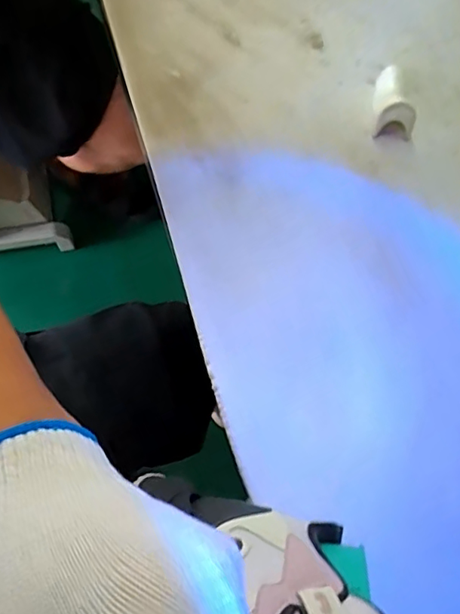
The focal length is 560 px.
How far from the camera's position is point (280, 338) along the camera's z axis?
40.8 centimetres

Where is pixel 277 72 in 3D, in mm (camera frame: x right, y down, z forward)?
(38, -185, 471)

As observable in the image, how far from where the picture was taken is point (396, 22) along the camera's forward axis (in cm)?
48.4

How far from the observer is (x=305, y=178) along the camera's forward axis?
43.6 centimetres

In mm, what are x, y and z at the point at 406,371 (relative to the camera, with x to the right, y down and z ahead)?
(128, 48, 402)

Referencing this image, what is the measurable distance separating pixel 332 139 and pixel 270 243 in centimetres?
9.9

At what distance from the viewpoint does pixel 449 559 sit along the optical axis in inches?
14.40

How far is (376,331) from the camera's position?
41.0 centimetres

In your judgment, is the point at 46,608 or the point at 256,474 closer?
the point at 46,608

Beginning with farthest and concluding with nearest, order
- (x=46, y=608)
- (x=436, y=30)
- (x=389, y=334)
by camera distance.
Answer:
(x=436, y=30) > (x=389, y=334) > (x=46, y=608)

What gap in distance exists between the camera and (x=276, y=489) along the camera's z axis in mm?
379

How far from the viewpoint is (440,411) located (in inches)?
15.53

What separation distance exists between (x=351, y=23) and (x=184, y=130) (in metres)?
0.169

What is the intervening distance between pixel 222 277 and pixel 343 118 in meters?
0.163

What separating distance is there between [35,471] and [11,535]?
0.084ft

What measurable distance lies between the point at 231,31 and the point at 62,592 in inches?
17.57

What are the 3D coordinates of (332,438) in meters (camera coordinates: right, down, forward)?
(0.074, 0.095, 0.390)

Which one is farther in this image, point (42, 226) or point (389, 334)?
point (42, 226)

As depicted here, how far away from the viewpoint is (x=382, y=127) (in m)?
0.448

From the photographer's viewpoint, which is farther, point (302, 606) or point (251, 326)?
point (251, 326)

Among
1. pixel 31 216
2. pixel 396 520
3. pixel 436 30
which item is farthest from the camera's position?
pixel 31 216

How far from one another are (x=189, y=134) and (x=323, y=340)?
0.621 ft

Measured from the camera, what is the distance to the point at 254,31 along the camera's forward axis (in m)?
0.483
